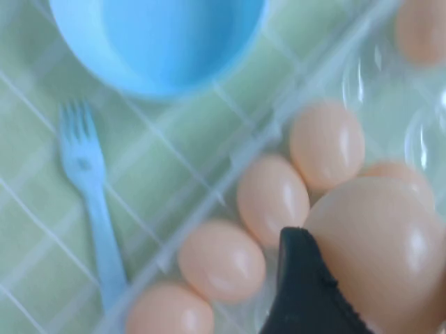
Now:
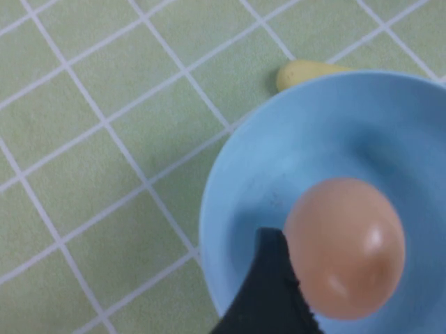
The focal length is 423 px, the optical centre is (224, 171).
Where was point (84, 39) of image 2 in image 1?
out of view
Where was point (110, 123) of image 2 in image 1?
out of view
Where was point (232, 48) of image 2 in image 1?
out of view
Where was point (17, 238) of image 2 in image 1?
out of view
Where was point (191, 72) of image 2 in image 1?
out of view
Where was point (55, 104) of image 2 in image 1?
out of view
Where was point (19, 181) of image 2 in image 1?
out of view
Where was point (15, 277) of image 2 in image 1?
out of view
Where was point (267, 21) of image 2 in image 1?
out of view
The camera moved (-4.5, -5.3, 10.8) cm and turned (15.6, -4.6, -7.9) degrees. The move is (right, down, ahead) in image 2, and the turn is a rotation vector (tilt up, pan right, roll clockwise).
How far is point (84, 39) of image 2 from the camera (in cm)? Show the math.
Match in image 1: out of view, so can't triangulate
Depth by eye: about 25.8 cm
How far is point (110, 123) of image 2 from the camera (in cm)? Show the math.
Match in image 1: out of view, so can't triangulate
Depth by eye: about 23.8 cm
